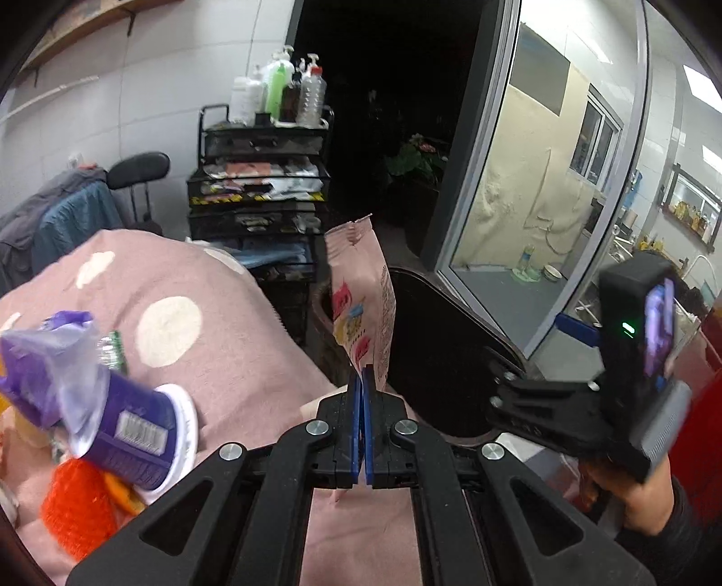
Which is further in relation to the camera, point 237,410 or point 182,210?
point 182,210

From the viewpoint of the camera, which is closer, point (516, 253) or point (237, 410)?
point (237, 410)

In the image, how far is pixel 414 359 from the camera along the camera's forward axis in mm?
506

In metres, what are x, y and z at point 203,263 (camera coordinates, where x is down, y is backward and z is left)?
(-0.046, -0.279, 0.183)

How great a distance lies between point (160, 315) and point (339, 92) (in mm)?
3034

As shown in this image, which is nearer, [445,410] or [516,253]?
[445,410]

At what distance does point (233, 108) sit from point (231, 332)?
2.700ft

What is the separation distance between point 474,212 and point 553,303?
945mm

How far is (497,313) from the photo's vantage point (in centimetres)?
144.6

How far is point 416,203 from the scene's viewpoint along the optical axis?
1962 mm

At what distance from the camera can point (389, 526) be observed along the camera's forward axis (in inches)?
4.55

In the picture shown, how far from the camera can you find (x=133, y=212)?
855 millimetres

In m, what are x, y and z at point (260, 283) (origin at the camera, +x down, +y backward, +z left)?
(-0.049, -0.670, 0.258)

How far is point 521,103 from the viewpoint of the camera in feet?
3.432

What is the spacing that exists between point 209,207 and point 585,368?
137.2 cm

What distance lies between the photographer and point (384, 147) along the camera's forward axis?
2630 mm

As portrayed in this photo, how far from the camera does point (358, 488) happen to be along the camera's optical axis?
131 mm
